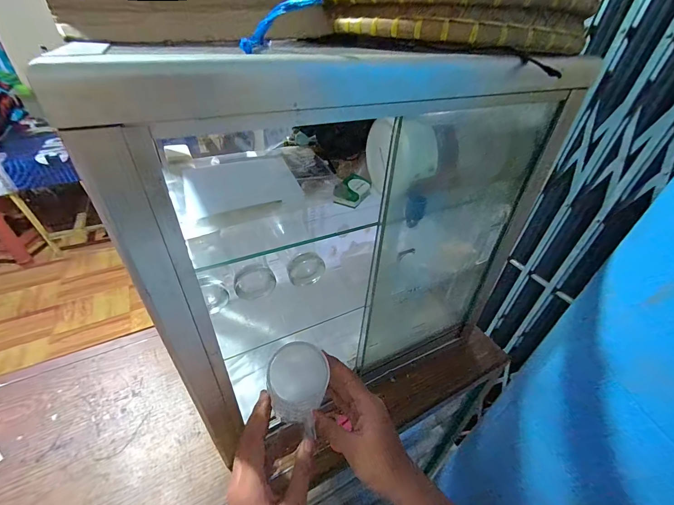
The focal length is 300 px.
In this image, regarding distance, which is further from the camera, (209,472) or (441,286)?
(441,286)

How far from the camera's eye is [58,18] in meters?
0.224

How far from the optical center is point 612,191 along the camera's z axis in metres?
0.675

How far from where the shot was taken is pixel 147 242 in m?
0.203

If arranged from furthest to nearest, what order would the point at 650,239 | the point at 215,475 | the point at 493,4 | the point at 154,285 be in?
1. the point at 215,475
2. the point at 650,239
3. the point at 493,4
4. the point at 154,285

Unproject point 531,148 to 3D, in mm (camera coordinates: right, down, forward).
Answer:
(250, -133, 383)

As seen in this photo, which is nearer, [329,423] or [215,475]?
[329,423]

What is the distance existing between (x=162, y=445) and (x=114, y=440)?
0.076 m

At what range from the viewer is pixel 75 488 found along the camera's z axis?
40.9 centimetres

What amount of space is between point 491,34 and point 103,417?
2.386 feet

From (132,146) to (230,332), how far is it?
445 mm

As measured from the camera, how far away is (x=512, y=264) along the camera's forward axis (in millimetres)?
954

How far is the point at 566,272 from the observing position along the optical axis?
0.810m

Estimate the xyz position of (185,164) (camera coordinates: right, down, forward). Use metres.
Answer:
(-0.206, -0.120, 0.403)

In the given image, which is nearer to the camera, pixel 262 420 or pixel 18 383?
pixel 262 420

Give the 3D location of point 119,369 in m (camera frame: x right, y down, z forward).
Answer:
(-0.399, 0.214, 0.545)

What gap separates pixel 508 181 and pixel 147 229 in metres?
0.423

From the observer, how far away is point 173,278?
0.228 metres

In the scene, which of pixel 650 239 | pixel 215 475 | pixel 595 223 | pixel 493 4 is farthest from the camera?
pixel 595 223

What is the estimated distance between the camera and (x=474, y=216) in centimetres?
43.6

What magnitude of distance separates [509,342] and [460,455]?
646 millimetres

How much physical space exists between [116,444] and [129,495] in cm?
8.2

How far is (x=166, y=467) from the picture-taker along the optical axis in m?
0.433
